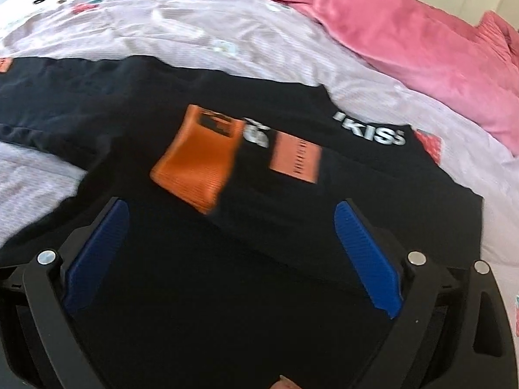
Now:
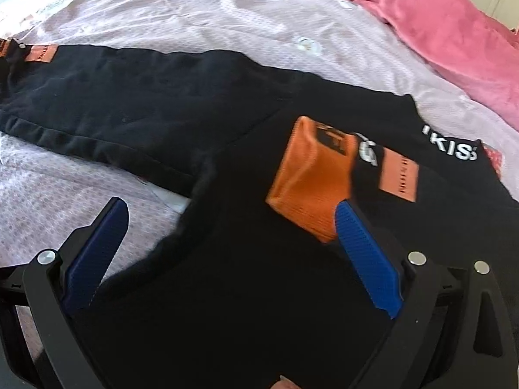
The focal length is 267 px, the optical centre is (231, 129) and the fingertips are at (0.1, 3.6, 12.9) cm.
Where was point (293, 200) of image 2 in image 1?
[169, 172]
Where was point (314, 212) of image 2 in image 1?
[186, 183]
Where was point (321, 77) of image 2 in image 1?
[228, 74]
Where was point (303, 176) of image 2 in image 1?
[179, 153]
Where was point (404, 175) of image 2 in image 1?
[301, 156]
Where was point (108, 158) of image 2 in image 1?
[36, 143]
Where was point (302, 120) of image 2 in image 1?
[190, 108]
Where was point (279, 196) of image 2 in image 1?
[158, 170]
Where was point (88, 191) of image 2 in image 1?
[21, 169]
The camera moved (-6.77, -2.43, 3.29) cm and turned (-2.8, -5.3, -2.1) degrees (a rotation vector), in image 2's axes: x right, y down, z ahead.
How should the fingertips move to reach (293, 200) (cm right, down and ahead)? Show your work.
Same point in image 1: (169, 172)
Lens distortion: small
With the camera's turn undone = (169, 172) rotated by (2.8, 5.3, 2.1) degrees = (194, 156)
Disparity in x = 194 - 293 = -99 px
Pixels from centre = 194 - 231 = -37 px
Depth = (focal length · move right - pixels from centre · move ahead) / disparity = (267 · (-6.77) - (-37) · 3.29) / (-99) = (-1807.59 - (-121.73)) / (-99) = -1685.86 / (-99) = 17.0 cm
Right of the camera ≈ 4.1 cm
Down from the camera ≈ 4.8 cm
Offset = (right, down, depth) - fingertips = (4.1, 4.8, 17.0) - (0.1, 3.6, 12.9) = (4.0, 1.2, 4.1) cm
Between the fingers? no
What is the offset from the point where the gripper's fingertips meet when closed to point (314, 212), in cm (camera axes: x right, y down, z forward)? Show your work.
Same point in image 1: (186, 183)
Lens distortion: too large to triangulate
Estimated depth ≈ 15.9 cm
Right of the camera ≈ 5.3 cm
Down from the camera ≈ 5.3 cm
Offset = (right, down, depth) - fingertips = (5.3, 5.3, 15.9) - (0.1, 3.6, 12.9) = (5.2, 1.7, 3.0) cm
Between the fingers? no
